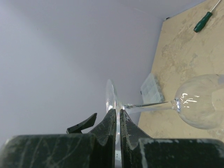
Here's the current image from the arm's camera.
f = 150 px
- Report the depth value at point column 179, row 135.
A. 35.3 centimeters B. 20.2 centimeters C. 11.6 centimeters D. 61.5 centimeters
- D. 61.5 centimeters
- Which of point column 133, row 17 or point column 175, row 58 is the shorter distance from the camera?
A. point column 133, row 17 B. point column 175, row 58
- B. point column 175, row 58
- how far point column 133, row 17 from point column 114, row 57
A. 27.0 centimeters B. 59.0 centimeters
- A. 27.0 centimeters
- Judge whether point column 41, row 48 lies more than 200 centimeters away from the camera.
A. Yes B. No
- B. No
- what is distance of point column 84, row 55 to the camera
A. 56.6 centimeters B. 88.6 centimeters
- B. 88.6 centimeters
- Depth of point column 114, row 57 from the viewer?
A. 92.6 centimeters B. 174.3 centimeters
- A. 92.6 centimeters
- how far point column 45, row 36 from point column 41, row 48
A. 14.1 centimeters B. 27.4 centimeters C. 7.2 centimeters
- C. 7.2 centimeters
